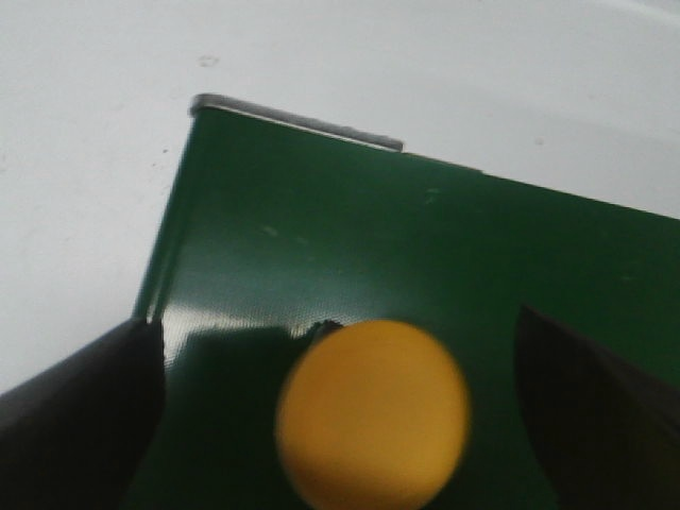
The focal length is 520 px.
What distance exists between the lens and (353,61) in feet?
0.904

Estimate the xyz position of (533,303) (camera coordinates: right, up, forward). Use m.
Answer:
(0.070, -0.026, 0.191)

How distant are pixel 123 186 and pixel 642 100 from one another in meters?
0.282

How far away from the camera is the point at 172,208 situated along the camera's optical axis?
7.23 inches

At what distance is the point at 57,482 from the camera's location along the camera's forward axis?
0.071 metres

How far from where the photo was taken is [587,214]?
200 mm

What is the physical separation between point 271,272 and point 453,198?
73 millimetres

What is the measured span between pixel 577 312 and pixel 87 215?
21.4cm

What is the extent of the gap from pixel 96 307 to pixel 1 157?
84 millimetres

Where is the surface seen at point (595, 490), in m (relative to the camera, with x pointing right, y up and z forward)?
(0.038, -0.039, 0.079)

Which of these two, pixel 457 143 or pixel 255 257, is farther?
pixel 457 143

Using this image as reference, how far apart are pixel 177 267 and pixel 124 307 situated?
0.246 ft

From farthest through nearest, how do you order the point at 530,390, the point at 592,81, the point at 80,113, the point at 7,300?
1. the point at 592,81
2. the point at 80,113
3. the point at 7,300
4. the point at 530,390

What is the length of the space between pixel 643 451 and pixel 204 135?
0.161m

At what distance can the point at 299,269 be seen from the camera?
7.22 inches

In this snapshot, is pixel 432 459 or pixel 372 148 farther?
pixel 372 148

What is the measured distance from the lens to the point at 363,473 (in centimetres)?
10.9

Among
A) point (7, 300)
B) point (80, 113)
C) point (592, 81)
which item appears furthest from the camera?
point (592, 81)

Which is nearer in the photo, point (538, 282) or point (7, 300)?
point (538, 282)

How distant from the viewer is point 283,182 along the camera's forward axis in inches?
7.41

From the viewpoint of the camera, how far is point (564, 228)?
0.198 m

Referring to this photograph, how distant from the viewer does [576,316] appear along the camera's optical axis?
19.2 cm

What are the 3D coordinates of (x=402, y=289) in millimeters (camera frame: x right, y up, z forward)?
(22, -21, 186)
